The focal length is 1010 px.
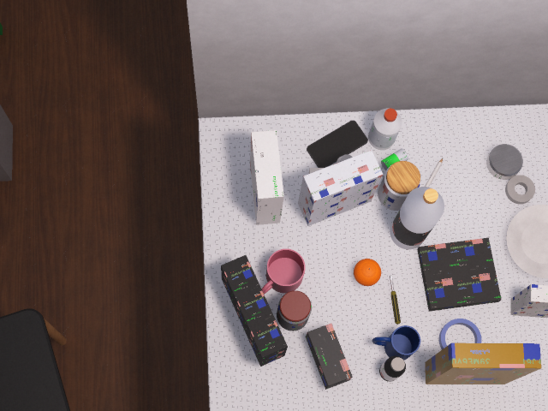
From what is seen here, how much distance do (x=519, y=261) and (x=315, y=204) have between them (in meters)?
0.540

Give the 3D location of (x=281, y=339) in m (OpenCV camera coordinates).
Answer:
(0.016, 0.296, 2.219)

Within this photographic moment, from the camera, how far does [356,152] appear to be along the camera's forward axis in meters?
2.510

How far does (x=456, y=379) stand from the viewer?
89.13 inches

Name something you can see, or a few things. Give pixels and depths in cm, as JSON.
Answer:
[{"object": "bottle", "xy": [417, 217], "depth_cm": 221.3}]

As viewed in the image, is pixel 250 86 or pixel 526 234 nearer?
pixel 526 234

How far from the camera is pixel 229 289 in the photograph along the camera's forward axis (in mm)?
2296

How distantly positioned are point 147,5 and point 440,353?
193.1 centimetres

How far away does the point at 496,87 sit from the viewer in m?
2.916

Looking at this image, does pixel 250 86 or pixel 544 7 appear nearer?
pixel 544 7

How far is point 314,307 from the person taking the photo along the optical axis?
2396 mm

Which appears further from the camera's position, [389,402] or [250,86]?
[250,86]

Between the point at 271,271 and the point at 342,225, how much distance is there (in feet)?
0.694

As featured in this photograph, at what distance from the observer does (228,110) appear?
296.9 cm

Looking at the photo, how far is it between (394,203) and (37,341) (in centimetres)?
108.8

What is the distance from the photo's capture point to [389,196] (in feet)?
7.826

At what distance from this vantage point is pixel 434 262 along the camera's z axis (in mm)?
2408

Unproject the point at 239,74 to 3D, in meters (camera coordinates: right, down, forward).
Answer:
(-0.094, -0.355, 2.717)
